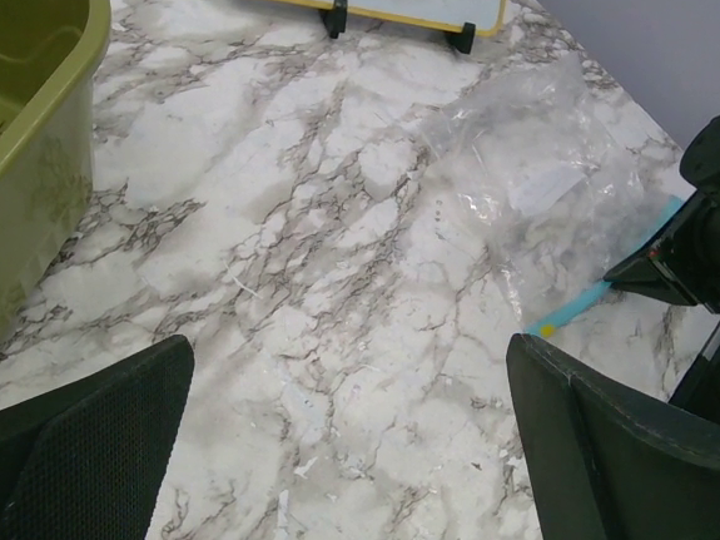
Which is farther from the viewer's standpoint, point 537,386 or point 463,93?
point 463,93

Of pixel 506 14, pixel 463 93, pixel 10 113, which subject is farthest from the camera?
pixel 506 14

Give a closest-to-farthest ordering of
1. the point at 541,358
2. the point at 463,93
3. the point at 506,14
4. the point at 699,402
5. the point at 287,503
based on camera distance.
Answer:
the point at 541,358 → the point at 287,503 → the point at 699,402 → the point at 463,93 → the point at 506,14

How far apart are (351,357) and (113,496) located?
0.303m

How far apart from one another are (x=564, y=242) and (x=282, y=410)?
32.4 centimetres

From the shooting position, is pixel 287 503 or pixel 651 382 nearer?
pixel 287 503

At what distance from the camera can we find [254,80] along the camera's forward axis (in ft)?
1.618

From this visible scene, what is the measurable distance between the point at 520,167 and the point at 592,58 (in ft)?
0.858

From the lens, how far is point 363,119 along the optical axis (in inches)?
20.28

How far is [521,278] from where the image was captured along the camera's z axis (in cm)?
49.1

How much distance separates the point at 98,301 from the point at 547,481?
0.328 metres

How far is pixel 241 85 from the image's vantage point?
48.5cm

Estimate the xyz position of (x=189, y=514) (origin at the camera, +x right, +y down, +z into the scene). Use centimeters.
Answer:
(-10.2, 14.7, 32.4)

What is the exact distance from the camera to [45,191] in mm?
271

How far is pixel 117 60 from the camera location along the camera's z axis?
45.5 centimetres

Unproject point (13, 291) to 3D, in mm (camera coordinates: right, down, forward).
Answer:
(-189, 12, 299)

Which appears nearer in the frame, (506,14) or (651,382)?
(651,382)

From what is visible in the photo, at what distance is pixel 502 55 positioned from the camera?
63.5 cm

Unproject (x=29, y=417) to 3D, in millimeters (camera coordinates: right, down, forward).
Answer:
(-54, 24, 88)

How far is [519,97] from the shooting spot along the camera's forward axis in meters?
0.610

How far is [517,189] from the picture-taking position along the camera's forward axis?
54.1 cm

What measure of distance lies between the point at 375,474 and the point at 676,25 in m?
0.649

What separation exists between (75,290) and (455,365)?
279mm
